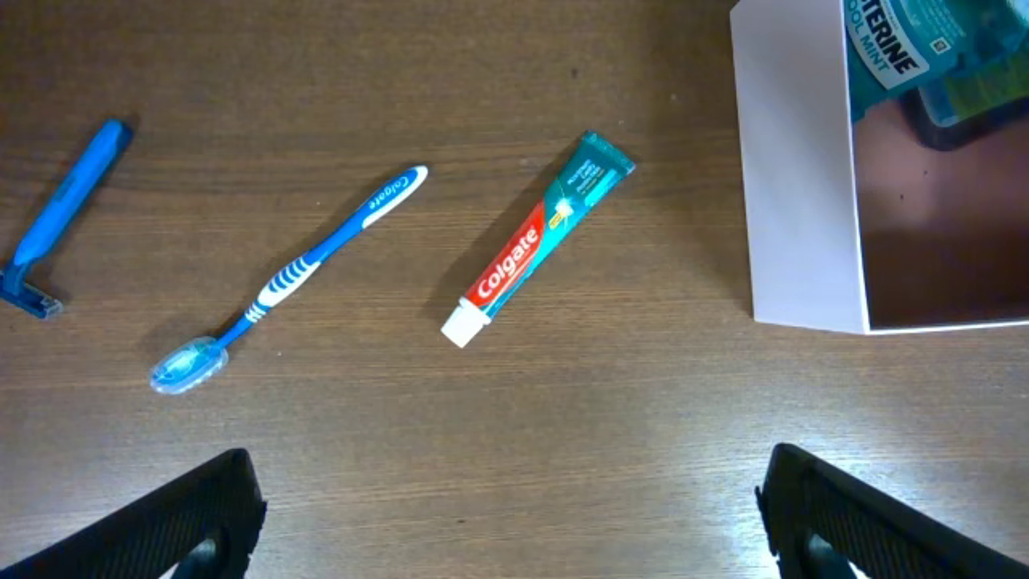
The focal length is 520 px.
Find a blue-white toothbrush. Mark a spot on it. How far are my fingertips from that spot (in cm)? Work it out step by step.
Where the fingertips would meet: at (510, 475), depth ≈ 9.5 cm
Blue-white toothbrush: at (195, 362), depth ≈ 28.0 cm
Ahead = object depth - fingertip depth = 28.0 - 9.5 = 18.5 cm
Right of the fingertips ≈ -17.2 cm
Down from the fingertips ≈ 0.5 cm
Straight-line distance = √(ahead² + right² + down²) = √(18.5² + (-17.2)² + 0.5²) = 25.3 cm
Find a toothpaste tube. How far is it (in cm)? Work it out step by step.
Location: (598, 168)
Opposite edges: (442, 330), (614, 146)
Span in the image = √((614 - 442)² + (330 - 146)²) = 252 px
True span ≈ 14.4 cm
Depth = focal length · true span / span in the image = 520 · 14.4 / 252 = 29.7 cm
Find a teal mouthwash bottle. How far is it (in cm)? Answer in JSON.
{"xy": [920, 39], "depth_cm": 21.3}
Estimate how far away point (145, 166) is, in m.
0.291
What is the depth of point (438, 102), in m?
0.302
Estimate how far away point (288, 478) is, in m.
0.297
